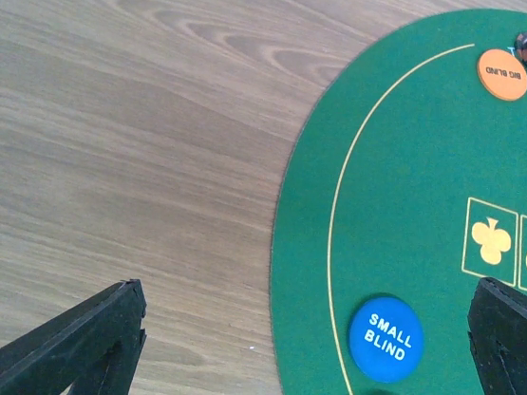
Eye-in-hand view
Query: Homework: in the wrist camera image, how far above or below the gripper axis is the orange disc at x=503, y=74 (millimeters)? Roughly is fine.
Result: up by 10 mm
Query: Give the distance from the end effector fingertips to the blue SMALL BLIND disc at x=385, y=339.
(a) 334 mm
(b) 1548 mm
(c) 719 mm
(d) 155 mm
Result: d
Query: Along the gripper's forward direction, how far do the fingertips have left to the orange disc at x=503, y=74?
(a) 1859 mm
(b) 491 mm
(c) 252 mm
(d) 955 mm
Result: c
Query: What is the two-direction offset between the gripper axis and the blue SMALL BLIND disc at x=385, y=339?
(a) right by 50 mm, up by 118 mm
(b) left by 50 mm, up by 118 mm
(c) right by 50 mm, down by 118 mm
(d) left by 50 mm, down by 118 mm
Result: c
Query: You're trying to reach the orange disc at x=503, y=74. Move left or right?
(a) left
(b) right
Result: b
